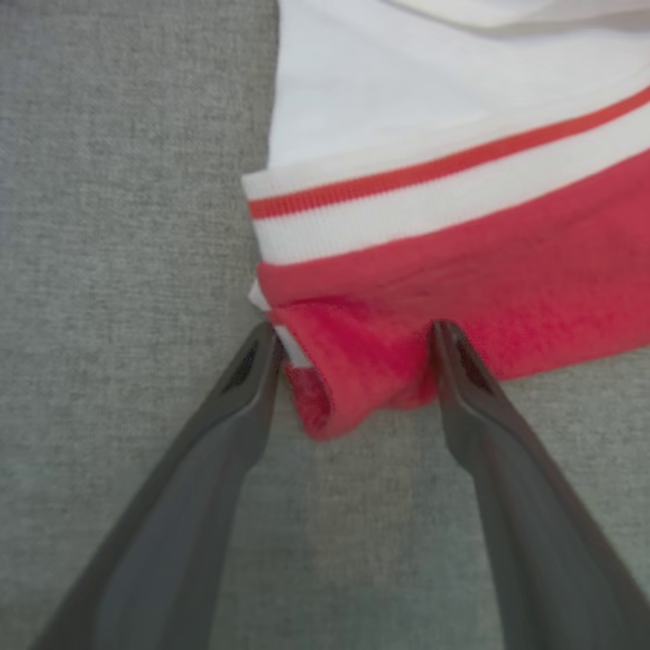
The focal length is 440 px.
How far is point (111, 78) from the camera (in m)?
0.099
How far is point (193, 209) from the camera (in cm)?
9.7
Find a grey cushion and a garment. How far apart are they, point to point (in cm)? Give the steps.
Grey cushion: pixel (16, 141), depth ≈ 9.4 cm
Garment: pixel (594, 222), depth ≈ 10.1 cm
Difference across the image ≈ 13.0 cm
Depth difference = 10.1 − 9.4 = 0.7 cm
Total distance = √(difference across the image² + depth difference²) = √(13.0² + 0.7²) = 13.0 cm
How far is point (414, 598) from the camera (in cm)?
9.5
